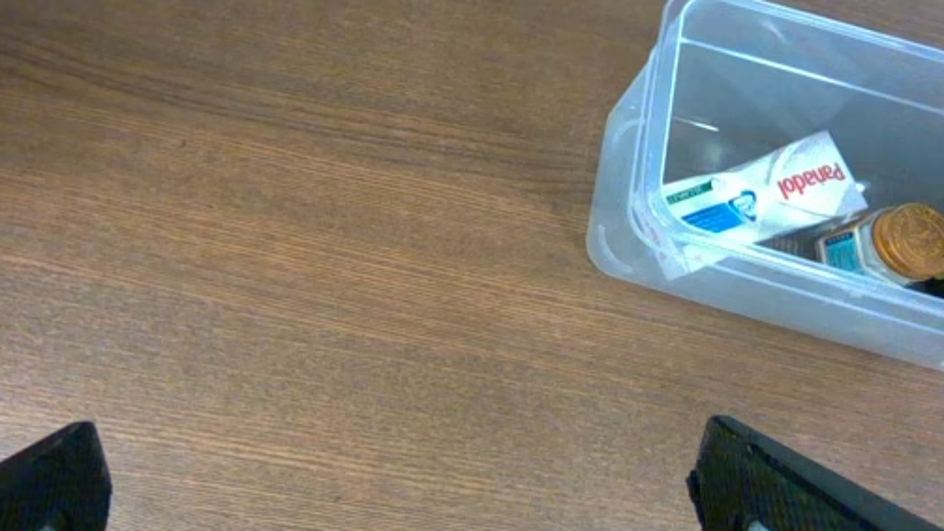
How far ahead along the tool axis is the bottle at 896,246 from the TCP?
207 mm.
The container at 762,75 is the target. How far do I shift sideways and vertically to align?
Right by 192 mm, up by 7 mm.
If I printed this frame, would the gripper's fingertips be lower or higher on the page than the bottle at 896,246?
Lower.
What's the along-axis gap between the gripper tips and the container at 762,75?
260 mm.
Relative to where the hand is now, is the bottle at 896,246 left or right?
Right.
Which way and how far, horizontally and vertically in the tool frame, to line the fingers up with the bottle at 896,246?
Right by 253 mm, down by 69 mm.
